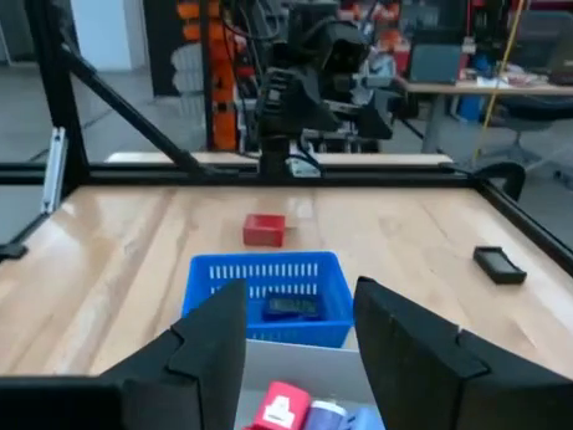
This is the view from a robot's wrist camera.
the blue basket at x=292, y=272 or the red charger block at x=262, y=229 closer to fingers

The answer is the blue basket.

